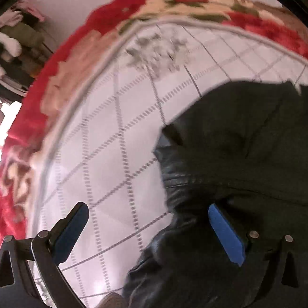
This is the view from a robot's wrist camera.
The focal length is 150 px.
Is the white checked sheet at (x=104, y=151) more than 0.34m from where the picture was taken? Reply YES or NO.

NO

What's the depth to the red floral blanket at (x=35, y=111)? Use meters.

0.262m, roughly.

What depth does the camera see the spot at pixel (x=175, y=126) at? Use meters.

Depth: 0.141m.

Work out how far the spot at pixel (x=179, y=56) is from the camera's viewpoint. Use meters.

The depth is 0.201m.

